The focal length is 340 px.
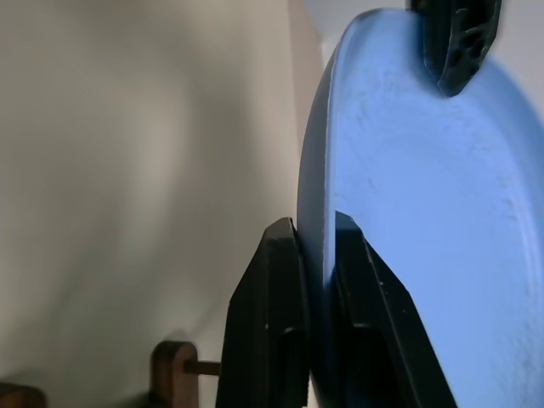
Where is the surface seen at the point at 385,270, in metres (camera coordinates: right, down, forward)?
(0.024, 0.013, 0.068)

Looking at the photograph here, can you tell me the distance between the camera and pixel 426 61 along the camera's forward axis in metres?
0.146

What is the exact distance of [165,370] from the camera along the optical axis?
0.638ft

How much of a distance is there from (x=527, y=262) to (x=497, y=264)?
0.025 meters

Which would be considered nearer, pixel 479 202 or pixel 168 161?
pixel 479 202

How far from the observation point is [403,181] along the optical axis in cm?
13.8

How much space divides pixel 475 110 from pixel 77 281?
0.217m

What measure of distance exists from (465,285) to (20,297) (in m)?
0.196

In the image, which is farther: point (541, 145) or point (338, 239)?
point (541, 145)

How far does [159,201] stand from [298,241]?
0.163 meters

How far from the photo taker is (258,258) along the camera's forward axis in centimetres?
7.4

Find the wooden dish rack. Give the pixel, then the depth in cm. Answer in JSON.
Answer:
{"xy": [174, 374], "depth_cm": 19.4}

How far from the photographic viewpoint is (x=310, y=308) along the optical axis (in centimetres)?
6.9

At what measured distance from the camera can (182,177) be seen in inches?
9.66

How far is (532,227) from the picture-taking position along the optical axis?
7.11 inches

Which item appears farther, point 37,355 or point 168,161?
point 168,161

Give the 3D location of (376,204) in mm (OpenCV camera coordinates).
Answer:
(41, 0, 127)

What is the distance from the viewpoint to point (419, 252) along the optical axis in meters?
0.136
